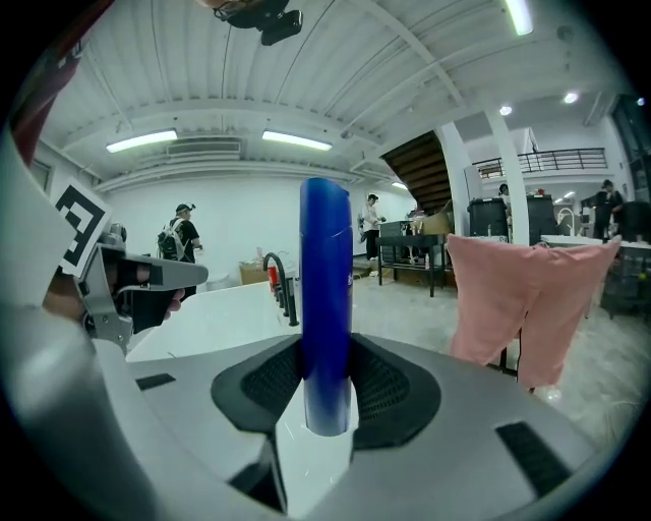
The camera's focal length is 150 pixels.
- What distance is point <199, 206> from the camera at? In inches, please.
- approx. 98.3 in
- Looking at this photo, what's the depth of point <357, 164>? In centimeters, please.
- approx. 327.2 cm
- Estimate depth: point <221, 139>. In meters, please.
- approx. 1.867 m
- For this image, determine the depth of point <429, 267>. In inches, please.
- approx. 77.2 in
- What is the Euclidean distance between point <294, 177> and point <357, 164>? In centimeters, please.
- approx. 156.0 cm
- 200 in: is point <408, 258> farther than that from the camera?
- no
